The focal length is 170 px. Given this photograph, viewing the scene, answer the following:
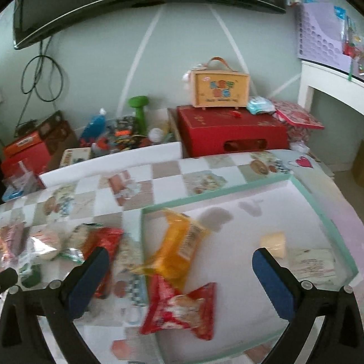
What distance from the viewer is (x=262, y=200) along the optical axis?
284 mm

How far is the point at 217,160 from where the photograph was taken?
38.3 centimetres

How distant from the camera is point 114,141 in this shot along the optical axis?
52.3 centimetres

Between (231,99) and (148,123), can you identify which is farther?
(148,123)

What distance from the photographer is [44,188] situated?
1.279 ft

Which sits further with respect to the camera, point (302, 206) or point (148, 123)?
point (148, 123)

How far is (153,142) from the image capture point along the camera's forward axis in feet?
1.54

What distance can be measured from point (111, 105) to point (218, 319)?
0.70 m

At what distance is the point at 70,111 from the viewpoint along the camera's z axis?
0.55m

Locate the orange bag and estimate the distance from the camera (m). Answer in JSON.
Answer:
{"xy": [179, 246], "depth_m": 0.190}

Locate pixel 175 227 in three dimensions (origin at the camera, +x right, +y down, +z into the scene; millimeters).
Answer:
(-8, 56, 207)

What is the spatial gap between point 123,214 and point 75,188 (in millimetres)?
153

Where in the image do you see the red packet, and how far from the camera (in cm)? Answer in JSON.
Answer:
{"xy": [182, 308], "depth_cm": 13.1}

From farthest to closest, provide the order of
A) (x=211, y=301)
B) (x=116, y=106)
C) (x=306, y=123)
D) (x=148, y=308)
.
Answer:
(x=116, y=106) > (x=306, y=123) > (x=211, y=301) > (x=148, y=308)

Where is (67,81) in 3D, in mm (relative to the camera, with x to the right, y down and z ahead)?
(-427, -400, 469)

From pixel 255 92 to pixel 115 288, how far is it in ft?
2.62

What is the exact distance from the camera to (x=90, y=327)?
0.14 m

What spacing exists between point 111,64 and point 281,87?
709 mm

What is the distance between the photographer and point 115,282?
200 millimetres
